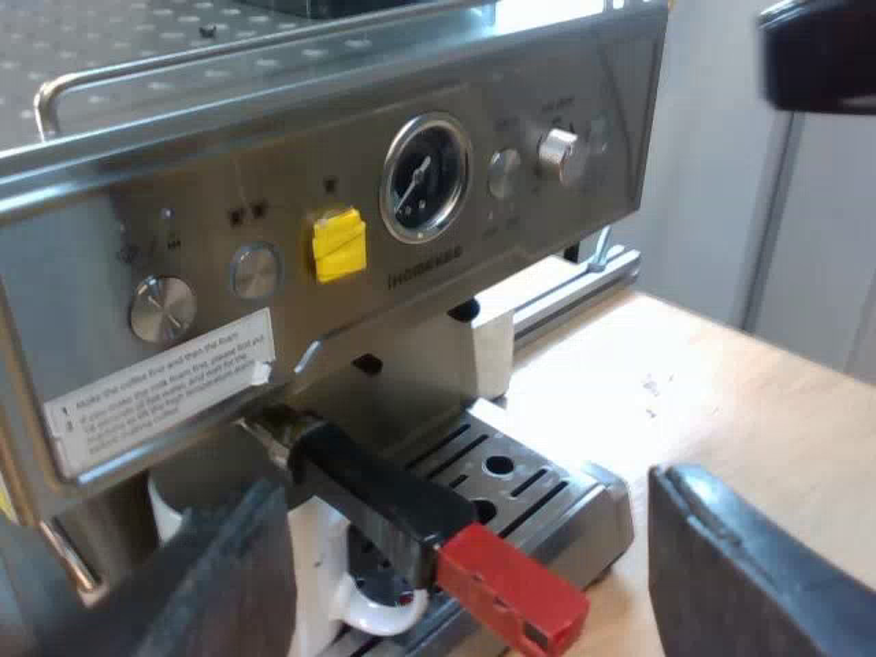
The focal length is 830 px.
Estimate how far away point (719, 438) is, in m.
0.62
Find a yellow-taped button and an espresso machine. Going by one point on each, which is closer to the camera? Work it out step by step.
Yellow-taped button: at (338, 245), depth ≈ 26.0 cm
Espresso machine: at (411, 177), depth ≈ 28.6 cm
Comparison: 26.0 < 28.6
Closer to the camera: yellow-taped button
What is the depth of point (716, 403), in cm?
66.2
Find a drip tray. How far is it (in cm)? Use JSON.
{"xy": [527, 479], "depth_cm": 49.6}
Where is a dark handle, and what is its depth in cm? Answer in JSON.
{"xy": [377, 486], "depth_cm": 27.8}
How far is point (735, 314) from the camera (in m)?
1.43
